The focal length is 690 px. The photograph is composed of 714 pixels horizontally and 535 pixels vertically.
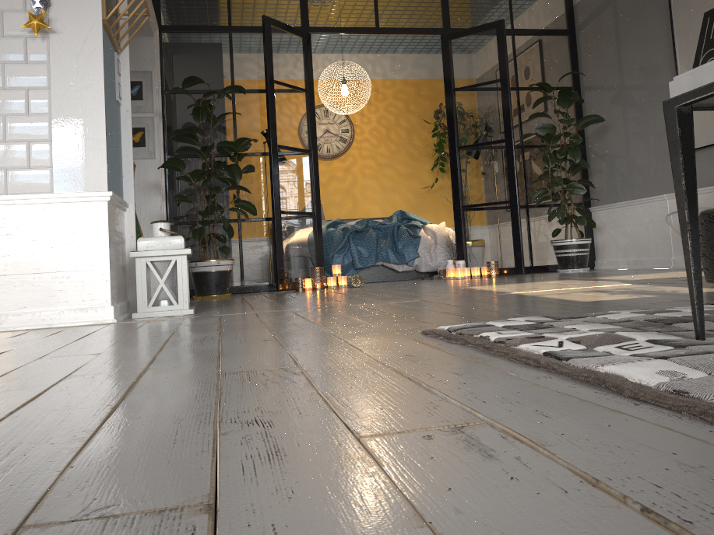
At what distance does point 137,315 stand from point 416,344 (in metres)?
2.08

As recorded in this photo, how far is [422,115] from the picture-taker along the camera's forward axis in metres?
9.11

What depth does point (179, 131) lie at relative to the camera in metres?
5.57

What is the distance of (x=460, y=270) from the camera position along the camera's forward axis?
19.9 ft

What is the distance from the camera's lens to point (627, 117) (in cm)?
593

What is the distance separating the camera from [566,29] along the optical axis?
6.63m

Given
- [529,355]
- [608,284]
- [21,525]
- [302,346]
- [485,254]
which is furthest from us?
[485,254]

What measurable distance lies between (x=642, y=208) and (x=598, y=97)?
48.1 inches

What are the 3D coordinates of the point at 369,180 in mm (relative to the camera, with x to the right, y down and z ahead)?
(163, -1138, 8966)

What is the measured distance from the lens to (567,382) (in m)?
1.06

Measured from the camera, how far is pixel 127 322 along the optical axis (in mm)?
3119

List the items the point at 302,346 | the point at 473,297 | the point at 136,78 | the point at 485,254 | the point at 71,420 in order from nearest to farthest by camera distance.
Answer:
the point at 71,420 < the point at 302,346 < the point at 473,297 < the point at 136,78 < the point at 485,254

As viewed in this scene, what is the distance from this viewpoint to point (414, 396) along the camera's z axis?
103 centimetres

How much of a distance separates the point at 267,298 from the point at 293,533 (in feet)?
14.2

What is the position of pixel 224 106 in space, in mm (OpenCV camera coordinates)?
(-1168, -1417, 5998)

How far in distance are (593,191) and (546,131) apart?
108cm

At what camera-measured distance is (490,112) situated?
6163 mm

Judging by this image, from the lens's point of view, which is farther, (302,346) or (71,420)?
(302,346)

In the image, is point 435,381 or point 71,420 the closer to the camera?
point 71,420

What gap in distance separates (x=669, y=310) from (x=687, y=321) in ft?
0.81

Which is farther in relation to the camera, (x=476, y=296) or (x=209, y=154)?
(x=209, y=154)

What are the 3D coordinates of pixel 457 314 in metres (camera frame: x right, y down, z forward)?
(0.35, 0.16, 2.40)

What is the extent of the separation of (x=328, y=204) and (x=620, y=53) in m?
4.12
